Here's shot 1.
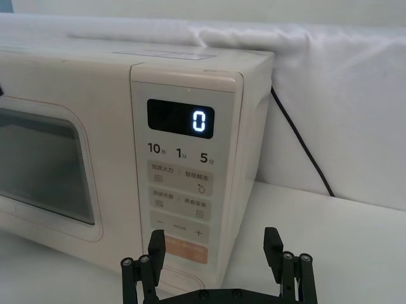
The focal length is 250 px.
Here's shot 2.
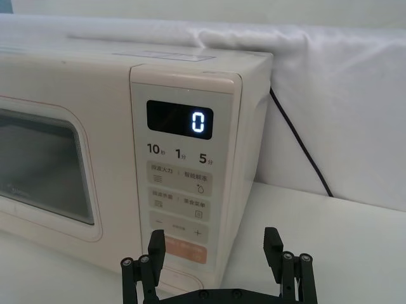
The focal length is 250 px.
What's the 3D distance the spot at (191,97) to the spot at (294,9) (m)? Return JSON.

{"value_m": 0.435}

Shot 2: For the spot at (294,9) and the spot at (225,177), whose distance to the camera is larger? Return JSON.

{"value": "spot at (294,9)"}

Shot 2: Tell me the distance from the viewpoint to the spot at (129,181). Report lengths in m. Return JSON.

{"value_m": 0.229}

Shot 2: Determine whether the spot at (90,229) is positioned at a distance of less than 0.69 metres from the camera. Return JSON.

{"value": true}

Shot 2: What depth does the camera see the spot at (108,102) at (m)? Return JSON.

{"value_m": 0.200}

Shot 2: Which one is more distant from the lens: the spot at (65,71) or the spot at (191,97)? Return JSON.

{"value": "spot at (65,71)"}

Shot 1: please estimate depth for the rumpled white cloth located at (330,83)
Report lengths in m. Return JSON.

{"value_m": 0.402}

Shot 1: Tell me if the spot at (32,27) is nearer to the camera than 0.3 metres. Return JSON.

{"value": false}

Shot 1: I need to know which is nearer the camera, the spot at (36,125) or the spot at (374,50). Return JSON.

{"value": "spot at (36,125)"}

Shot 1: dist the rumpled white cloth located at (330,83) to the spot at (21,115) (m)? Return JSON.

{"value_m": 0.422}

